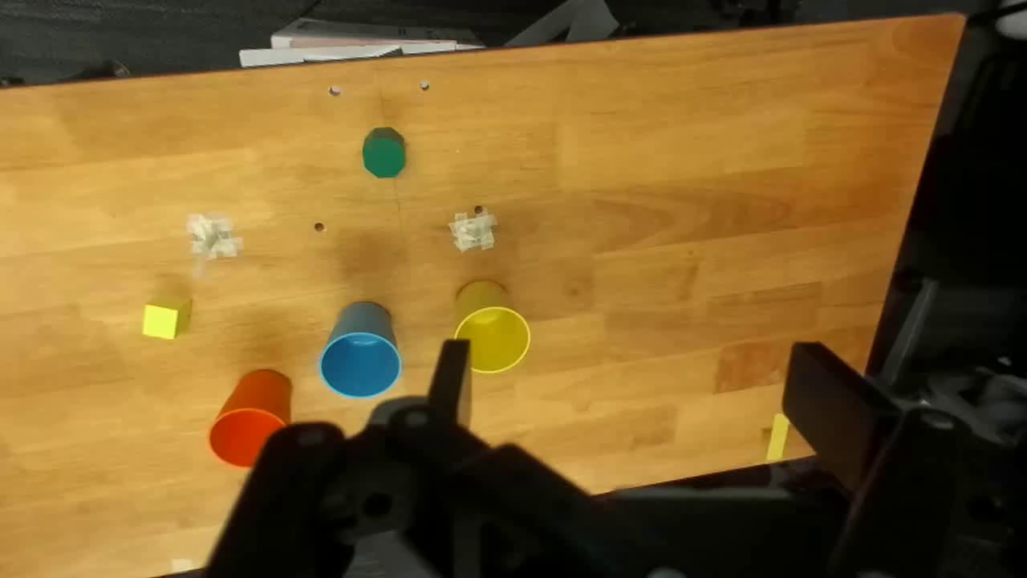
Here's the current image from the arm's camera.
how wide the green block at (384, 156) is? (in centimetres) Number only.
3.9

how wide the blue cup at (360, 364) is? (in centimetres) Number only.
7.3

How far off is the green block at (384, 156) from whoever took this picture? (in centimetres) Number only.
52.8

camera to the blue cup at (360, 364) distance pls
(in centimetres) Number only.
62.1

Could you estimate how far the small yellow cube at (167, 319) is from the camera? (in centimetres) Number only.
57.2

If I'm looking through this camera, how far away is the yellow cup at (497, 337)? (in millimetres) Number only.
633

